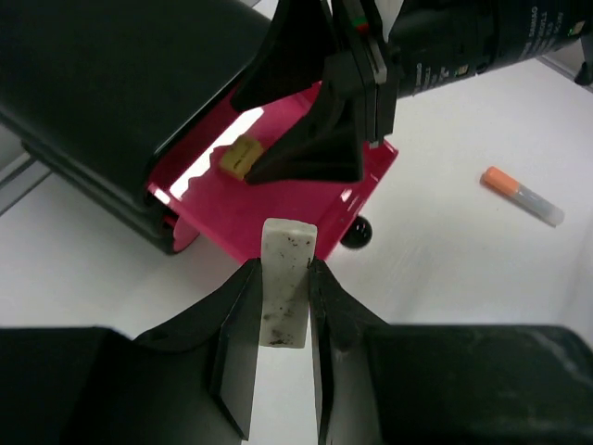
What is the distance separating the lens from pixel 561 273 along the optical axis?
0.459m

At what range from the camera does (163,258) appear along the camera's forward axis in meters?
0.388

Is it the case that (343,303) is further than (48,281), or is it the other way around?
(48,281)

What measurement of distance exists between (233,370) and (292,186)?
0.238m

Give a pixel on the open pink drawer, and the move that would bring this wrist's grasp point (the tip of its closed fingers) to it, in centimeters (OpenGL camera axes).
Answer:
(232, 215), offset (-4.7, 2.4, -14.1)

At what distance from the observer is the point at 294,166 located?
0.765ft

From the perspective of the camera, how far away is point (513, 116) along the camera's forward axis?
0.548m

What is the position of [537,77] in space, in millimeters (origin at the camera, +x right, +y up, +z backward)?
(391, 239, -590)

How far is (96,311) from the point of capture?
358mm

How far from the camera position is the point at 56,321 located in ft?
1.145

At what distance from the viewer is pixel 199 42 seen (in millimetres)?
271

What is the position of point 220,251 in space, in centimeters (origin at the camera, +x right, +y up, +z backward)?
(-8.8, -3.2, -40.0)

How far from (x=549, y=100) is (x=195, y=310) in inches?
26.74

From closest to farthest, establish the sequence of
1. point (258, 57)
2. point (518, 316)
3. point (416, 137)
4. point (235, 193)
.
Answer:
point (258, 57), point (235, 193), point (518, 316), point (416, 137)

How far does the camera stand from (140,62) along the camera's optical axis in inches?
10.04

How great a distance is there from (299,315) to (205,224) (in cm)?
14.7

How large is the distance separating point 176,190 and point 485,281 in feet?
1.215

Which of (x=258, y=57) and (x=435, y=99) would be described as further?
(x=435, y=99)
